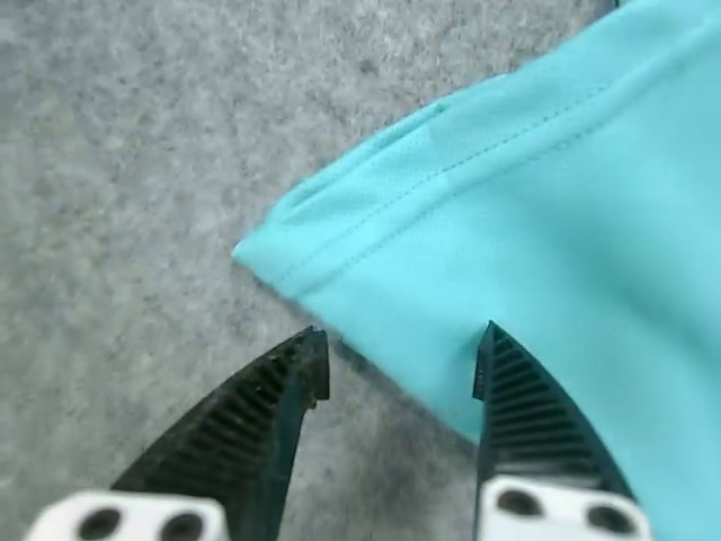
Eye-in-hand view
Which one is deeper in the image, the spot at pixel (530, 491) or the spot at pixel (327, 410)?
The spot at pixel (327, 410)

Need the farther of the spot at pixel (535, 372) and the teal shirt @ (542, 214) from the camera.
The teal shirt @ (542, 214)

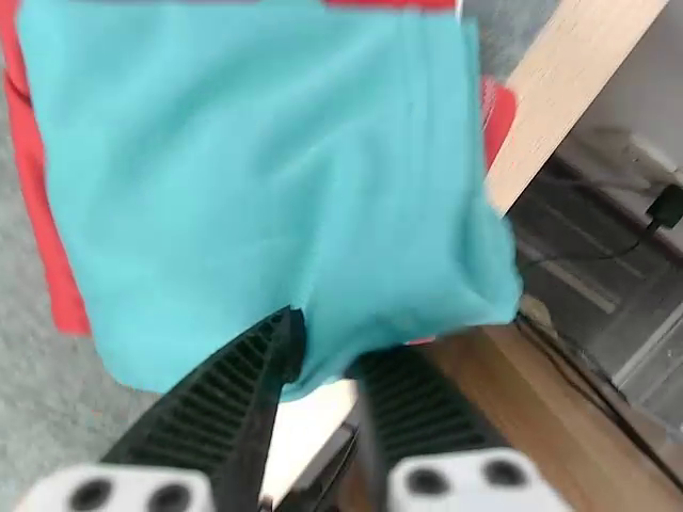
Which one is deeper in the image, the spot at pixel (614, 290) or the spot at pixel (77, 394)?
The spot at pixel (614, 290)

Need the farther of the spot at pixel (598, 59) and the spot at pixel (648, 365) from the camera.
The spot at pixel (648, 365)

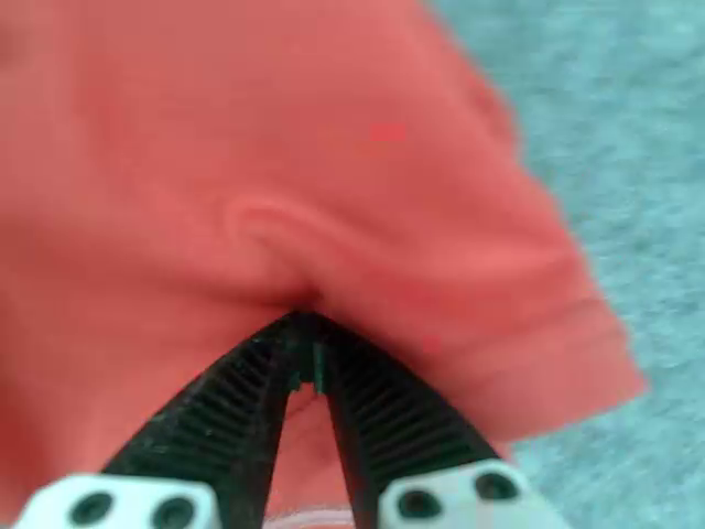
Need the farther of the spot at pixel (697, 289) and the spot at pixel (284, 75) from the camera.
The spot at pixel (697, 289)

